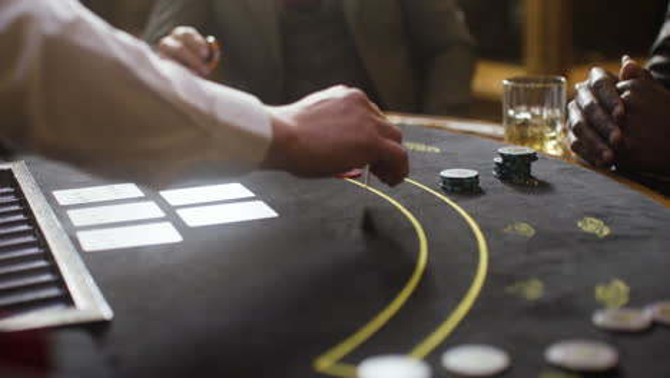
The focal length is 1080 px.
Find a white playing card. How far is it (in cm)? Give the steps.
Location: (128, 236)
Edges: (79, 241), (178, 232)
Size in pixels = sqrt((178 - 79)^2 + (241 - 232)^2) = 99 px
Physical size: about 7.9 cm
Depth = focal length * physical size / size in pixels = 1080 * 7.9 / 99 = 86.2 cm
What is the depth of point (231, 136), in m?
0.761
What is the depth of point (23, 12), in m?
0.701
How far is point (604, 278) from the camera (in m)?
0.747
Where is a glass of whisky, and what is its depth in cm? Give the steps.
Location: (534, 112)
Edges: (526, 76), (546, 152)
Size in pixels = sqrt((546 - 526)^2 + (152 - 76)^2) = 79 px
Physical size: about 8.3 cm
Depth = focal length * physical size / size in pixels = 1080 * 8.3 / 79 = 113.5 cm
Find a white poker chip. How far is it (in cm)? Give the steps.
Location: (581, 355)
Edges: (544, 352), (617, 358)
Size in pixels = sqrt((617 - 544)^2 + (358 - 352)^2) = 73 px
Physical size: about 4.4 cm
Depth = focal length * physical size / size in pixels = 1080 * 4.4 / 73 = 65.1 cm
